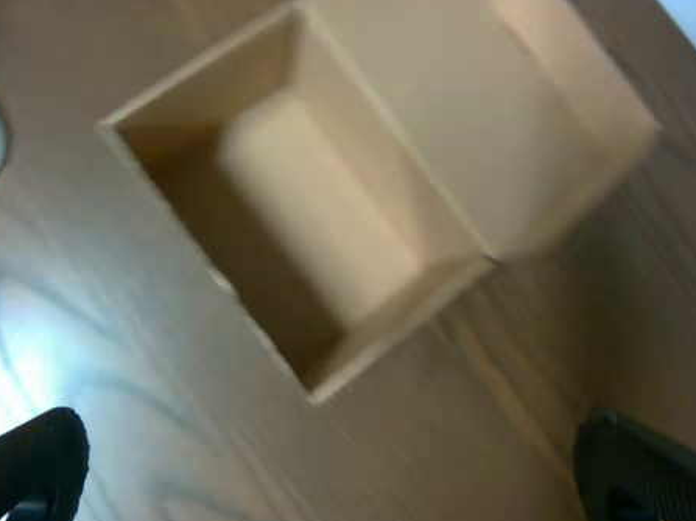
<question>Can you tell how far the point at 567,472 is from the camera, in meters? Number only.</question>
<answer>0.402</answer>
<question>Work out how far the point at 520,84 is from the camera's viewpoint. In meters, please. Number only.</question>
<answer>0.330</answer>
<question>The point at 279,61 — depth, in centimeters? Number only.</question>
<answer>34.9</answer>
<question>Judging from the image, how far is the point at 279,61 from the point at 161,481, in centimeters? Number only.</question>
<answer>30.8</answer>
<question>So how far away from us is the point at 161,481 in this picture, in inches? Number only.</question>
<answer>13.8</answer>
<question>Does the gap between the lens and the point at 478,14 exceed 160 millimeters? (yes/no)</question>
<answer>Yes.</answer>
